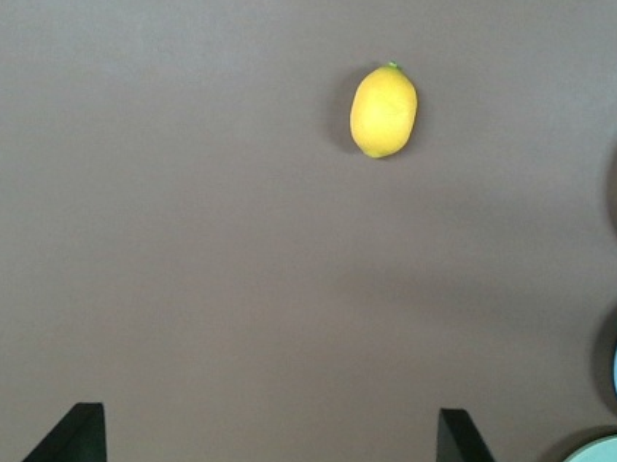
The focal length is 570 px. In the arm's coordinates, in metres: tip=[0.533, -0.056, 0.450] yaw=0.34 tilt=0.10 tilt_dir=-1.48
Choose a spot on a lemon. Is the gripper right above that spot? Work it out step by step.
Lemon: at (382, 117)
Going straight down, the gripper lands at: (308, 201)
Error right in the picture ≈ 0.074 m
Error up in the picture ≈ 0.088 m
Picture right, in the arm's axes = (cos(yaw), sin(yaw)) = (cos(0.34), sin(0.34)) = (0.943, 0.333)
Picture up, in the arm's axes = (-sin(yaw), cos(yaw)) = (-0.333, 0.943)
Move = error right · picture right + error up · picture up = 0.074 · (0.943, 0.333) + 0.088 · (-0.333, 0.943) = (0.040, 0.108) m
New position = tip + move = (0.533, -0.056) + (0.040, 0.108) = (0.573, 0.052) m
Distance to move = √(0.040² + 0.108²) = 0.115 m
Lined up (within 0.02 m)? 0.115 ≥ 0.02, so no
